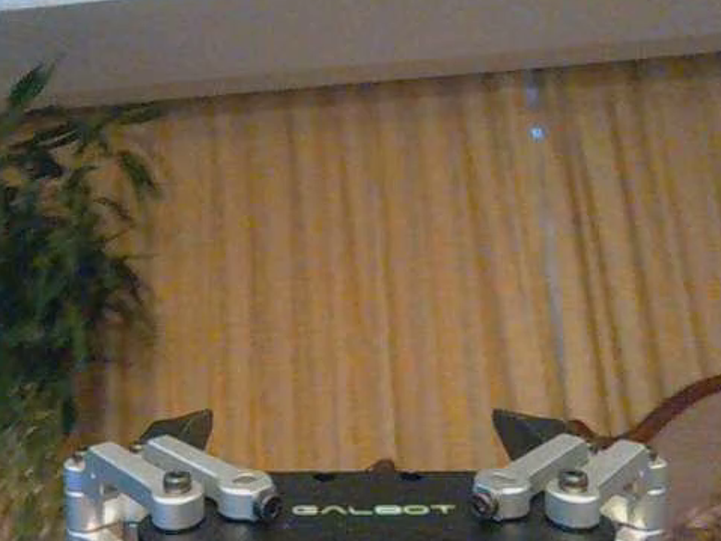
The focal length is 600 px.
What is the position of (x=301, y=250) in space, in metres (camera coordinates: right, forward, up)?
(-0.233, 2.316, 0.076)

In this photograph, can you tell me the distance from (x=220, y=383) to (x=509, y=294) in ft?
3.761

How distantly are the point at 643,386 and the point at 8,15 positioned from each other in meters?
2.460

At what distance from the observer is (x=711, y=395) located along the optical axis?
1.721 meters

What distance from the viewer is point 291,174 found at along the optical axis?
237.7 centimetres

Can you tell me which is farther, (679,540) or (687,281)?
(687,281)

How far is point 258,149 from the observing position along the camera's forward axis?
94.40 inches

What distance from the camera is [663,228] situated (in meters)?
2.354

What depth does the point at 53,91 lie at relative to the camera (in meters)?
2.153

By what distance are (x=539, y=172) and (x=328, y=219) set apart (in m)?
0.848

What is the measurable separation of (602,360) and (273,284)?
1.267 meters

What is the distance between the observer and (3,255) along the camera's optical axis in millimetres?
1523

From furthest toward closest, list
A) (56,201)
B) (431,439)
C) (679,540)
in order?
1. (431,439)
2. (56,201)
3. (679,540)

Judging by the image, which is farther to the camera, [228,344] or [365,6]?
[228,344]

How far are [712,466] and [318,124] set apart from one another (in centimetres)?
176.6

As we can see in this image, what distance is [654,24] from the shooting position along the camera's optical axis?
2.111 metres

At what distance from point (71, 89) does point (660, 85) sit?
2319 millimetres

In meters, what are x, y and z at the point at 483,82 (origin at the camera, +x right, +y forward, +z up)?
(0.497, 2.453, 0.764)

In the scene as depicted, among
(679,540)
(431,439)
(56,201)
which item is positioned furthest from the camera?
(431,439)

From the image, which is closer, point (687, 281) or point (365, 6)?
point (365, 6)

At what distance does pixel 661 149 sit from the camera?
241.6 cm

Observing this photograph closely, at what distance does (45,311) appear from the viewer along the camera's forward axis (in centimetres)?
159.1

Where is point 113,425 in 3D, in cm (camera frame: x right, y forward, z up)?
(-94.0, 218.2, -59.1)
